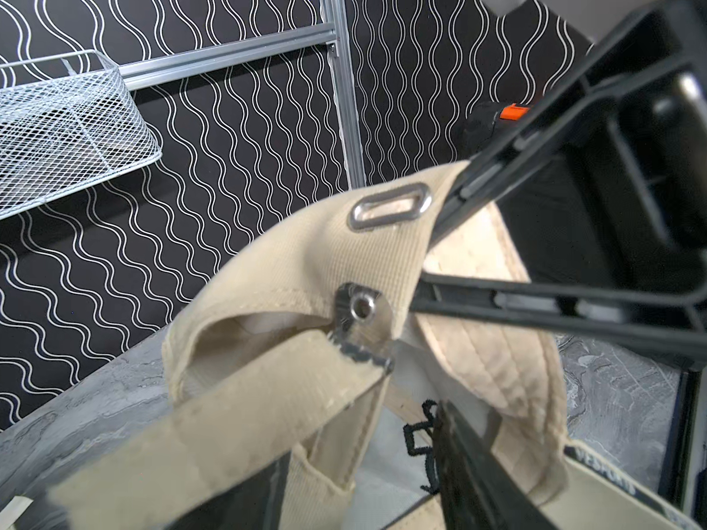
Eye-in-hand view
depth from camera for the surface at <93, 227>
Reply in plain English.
From the viewpoint of this photo, the surface at <93, 227> is 48.7 cm away.
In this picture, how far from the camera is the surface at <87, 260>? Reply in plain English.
Along the camera's viewing axis, the surface at <87, 260> is 49.8 cm out.
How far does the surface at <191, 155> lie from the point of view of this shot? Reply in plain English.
Along the camera's viewing axis, the surface at <191, 155> is 54.5 cm out.
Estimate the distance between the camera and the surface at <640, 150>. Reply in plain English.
The camera depth at the surface at <640, 150> is 5.7 cm.
